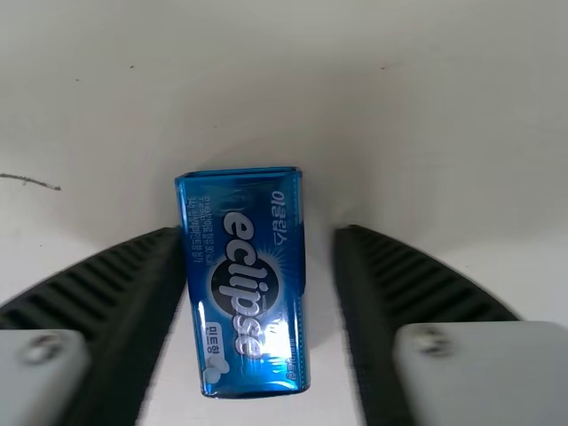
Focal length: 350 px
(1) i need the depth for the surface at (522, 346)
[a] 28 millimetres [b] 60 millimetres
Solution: b
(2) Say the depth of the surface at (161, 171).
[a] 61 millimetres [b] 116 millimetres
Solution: b
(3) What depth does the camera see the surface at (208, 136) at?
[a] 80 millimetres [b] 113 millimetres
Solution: b
